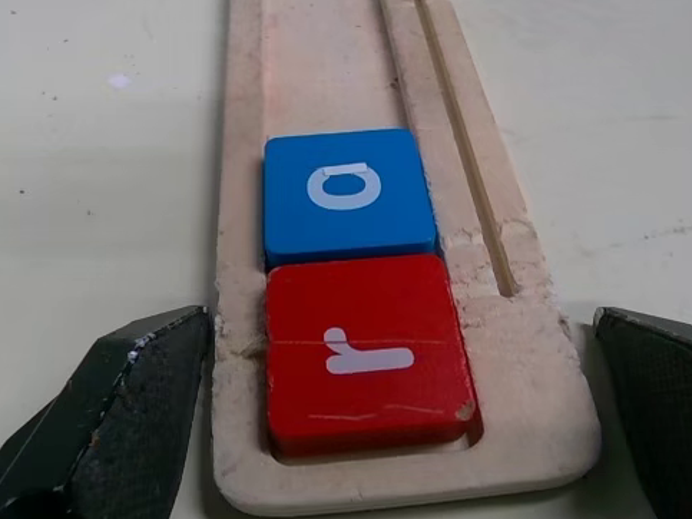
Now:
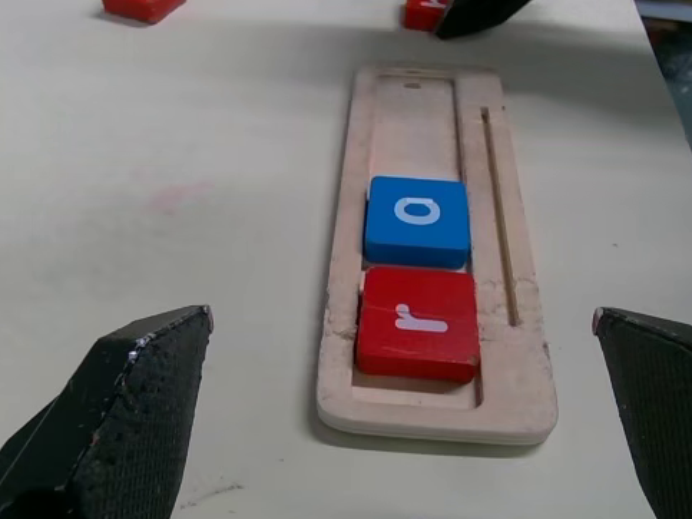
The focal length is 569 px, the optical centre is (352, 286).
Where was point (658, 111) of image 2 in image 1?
out of view
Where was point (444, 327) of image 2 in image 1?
moved
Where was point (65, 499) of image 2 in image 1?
on the gripper
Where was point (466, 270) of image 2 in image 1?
moved
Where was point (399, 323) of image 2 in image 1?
moved
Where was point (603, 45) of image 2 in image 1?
out of view
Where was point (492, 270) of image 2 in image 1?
moved
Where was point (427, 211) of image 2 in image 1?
moved
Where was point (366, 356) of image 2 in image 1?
moved
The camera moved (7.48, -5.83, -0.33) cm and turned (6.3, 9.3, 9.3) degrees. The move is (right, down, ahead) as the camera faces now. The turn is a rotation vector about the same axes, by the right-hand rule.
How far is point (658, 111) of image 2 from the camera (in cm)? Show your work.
Match in image 1: out of view, so can't triangulate
Depth ≈ 24.4 cm
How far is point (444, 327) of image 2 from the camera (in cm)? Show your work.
Match in image 1: it moved, so can't triangulate
Depth ≈ 15.6 cm
